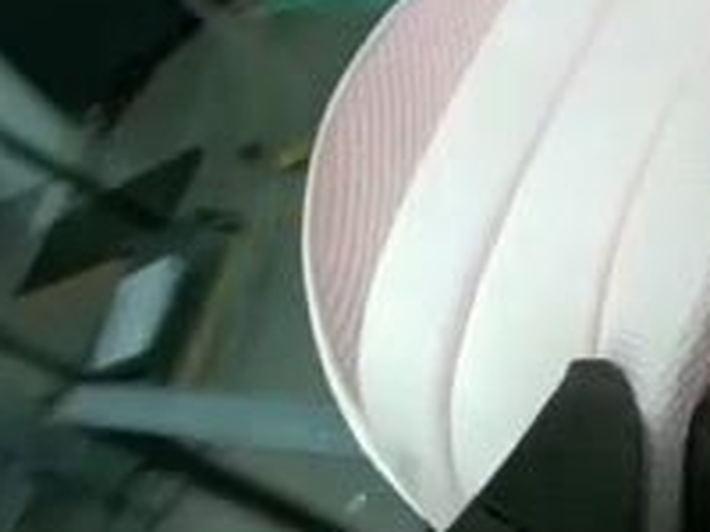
How far is the surface at (211, 54) located from the surface at (459, 228) (meters)? Answer in a sentence.
That's roughly 4.943 metres.
How far away from the viewer does the surface at (459, 228) sit (meters)? Tell me briefly.
Somewhere near 0.146 metres.
How far is the surface at (640, 118) from where the picture was taken (meters)? Answer in a sentence.
It's about 0.119 metres away.
